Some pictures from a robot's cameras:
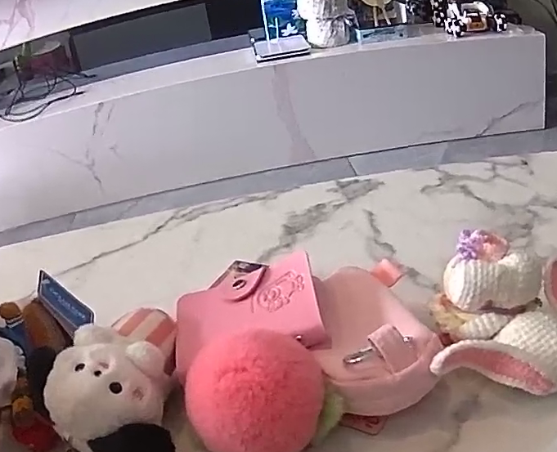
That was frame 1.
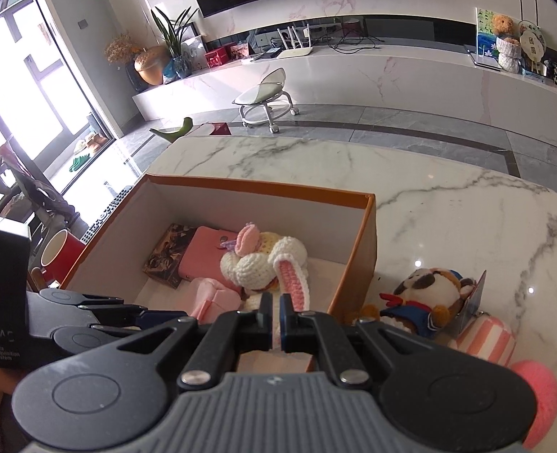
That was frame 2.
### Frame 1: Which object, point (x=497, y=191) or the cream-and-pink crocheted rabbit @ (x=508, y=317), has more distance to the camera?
point (x=497, y=191)

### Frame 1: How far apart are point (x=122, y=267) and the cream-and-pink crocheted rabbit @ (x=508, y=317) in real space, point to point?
roughly 37.0 centimetres

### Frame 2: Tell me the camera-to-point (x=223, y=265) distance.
roughly 26.3 centimetres

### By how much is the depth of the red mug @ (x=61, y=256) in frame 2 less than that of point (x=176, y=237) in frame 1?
28.5 centimetres

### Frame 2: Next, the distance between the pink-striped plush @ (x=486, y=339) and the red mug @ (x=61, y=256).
roughly 55.0 centimetres

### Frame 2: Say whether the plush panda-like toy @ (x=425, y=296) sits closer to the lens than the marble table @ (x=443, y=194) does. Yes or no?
yes

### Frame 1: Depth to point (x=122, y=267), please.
roughly 58.7 centimetres

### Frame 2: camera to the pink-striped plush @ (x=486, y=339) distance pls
roughly 14.3 centimetres

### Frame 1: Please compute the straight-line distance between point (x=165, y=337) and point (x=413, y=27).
roughly 156.4 centimetres

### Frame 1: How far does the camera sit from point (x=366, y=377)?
roughly 34.4 centimetres

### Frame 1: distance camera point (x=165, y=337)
roughly 40.0 centimetres

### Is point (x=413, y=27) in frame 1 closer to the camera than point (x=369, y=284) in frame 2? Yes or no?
no

